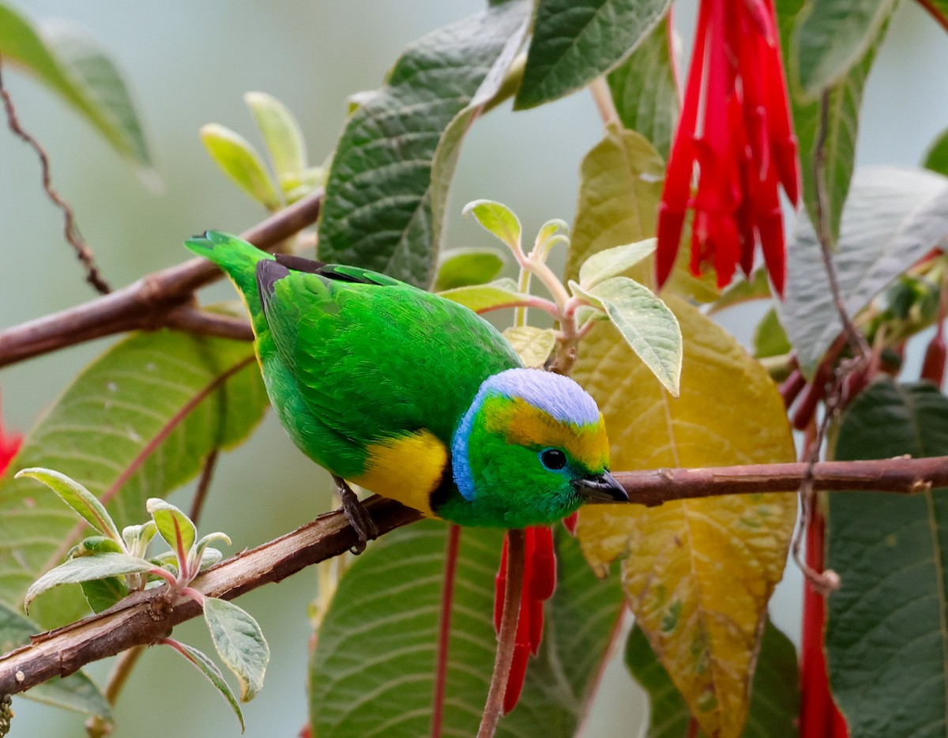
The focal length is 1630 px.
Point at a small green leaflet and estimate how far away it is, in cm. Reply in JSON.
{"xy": [641, 325], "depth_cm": 33.3}
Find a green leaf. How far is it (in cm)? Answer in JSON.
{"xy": [407, 638], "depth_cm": 44.7}
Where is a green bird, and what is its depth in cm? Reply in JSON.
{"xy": [413, 397], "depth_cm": 38.8}
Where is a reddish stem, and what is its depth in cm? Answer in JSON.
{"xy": [505, 633], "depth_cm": 33.0}
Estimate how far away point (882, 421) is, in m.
0.434
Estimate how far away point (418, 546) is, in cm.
44.7
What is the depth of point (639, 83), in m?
0.466
